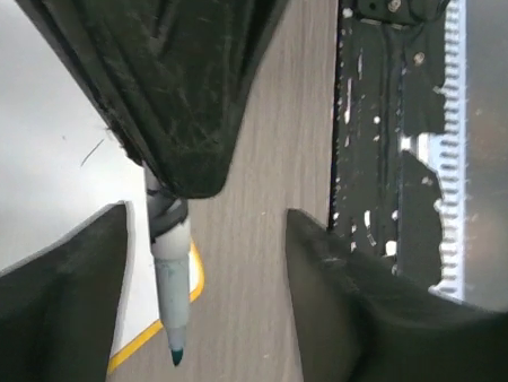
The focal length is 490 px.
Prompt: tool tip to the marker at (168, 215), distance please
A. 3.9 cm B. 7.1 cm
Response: A

